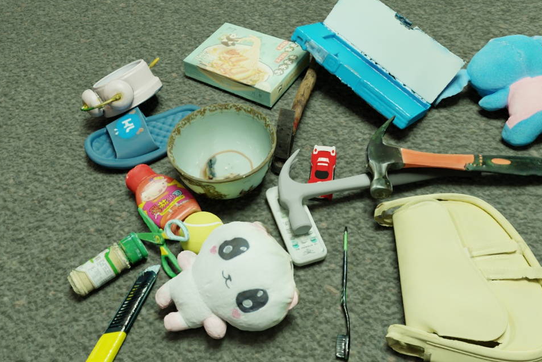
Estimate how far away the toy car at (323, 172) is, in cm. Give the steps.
Opposite edges: (324, 145), (319, 198)
True size parallel to the image plane ≈ 8.0 cm
Size in pixels = √((324 − 319)² + (198 − 145)²) = 53 px
Focal length ≈ 520 px
Depth = focal length × true size ÷ size in pixels = 520 × 8.0 ÷ 53 = 78.5 cm
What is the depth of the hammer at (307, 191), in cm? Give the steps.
Opposite edges: (293, 233), (464, 172)
True size parallel to the image plane ≈ 26.5 cm
Size in pixels = √((464 − 293)² + (233 − 172)²) = 182 px
Depth = focal length × true size ÷ size in pixels = 520 × 26.5 ÷ 182 = 75.7 cm
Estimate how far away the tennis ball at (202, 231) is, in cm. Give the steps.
Opposite edges: (212, 213), (182, 248)
True size parallel to the image plane ≈ 6.4 cm
Size in pixels = √((212 − 182)² + (248 − 213)²) = 46 px
Depth = focal length × true size ÷ size in pixels = 520 × 6.4 ÷ 46 = 72.3 cm
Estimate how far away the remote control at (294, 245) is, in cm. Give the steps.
Opposite edges: (277, 186), (311, 263)
True size parallel to the image plane ≈ 12.1 cm
Size in pixels = √((311 − 277)² + (263 − 186)²) = 84 px
Depth = focal length × true size ÷ size in pixels = 520 × 12.1 ÷ 84 = 74.9 cm
